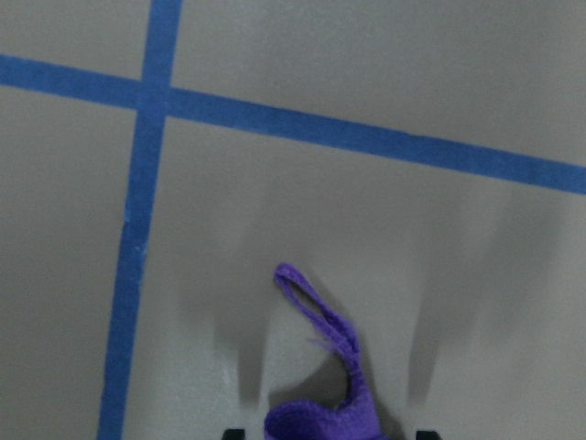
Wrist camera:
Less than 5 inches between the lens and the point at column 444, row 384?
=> no
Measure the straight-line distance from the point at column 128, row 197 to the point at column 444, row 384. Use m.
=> 0.141 meters
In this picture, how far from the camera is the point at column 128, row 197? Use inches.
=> 6.0 inches
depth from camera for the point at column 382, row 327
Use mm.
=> 163 millimeters
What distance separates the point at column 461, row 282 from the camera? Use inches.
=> 6.3 inches
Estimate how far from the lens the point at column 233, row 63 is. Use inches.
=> 5.7 inches
